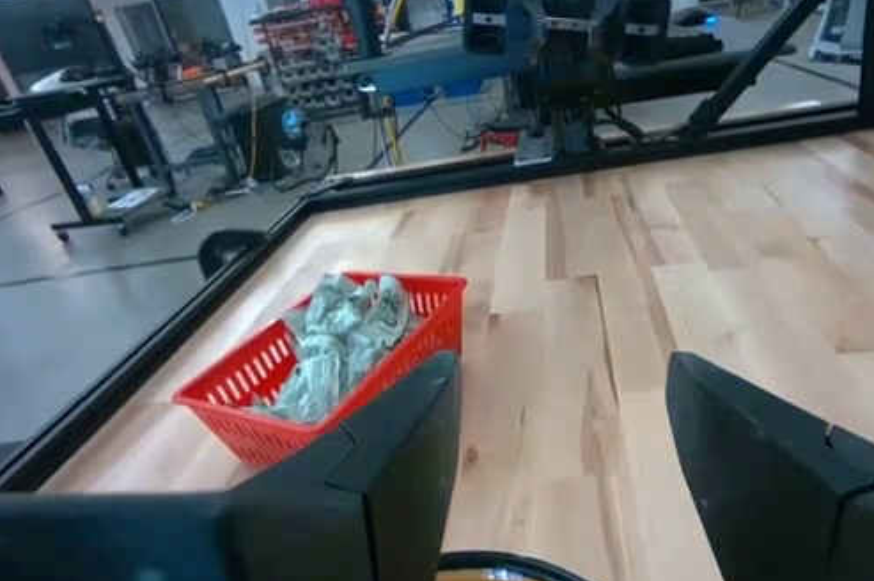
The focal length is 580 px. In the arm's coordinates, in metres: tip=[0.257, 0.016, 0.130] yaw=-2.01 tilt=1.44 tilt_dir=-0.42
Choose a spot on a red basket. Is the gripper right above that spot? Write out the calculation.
Red basket: at (263, 438)
Spot straight below the gripper: below the image
Gap right in the image ~ -0.166 m
Gap up in the image ~ 0.140 m
Image right, in the arm's axes = (cos(yaw), sin(yaw)) = (cos(-2.01), sin(-2.01)) = (-0.425, -0.905)
Image up, in the arm's axes = (-sin(yaw), cos(yaw)) = (0.905, -0.425)
Move = gap right * image right + gap up * image up = -0.166 * (-0.425, -0.905) + 0.140 * (0.905, -0.425) = (0.197, 0.091) m
Goal = tip + move = (0.257, 0.016) + (0.197, 0.091) = (0.454, 0.107) m
Distance to move = sqrt(0.197**2 + 0.091**2) = 0.217 m
Lined up (within 0.02 m)? 0.217 >= 0.02, so no
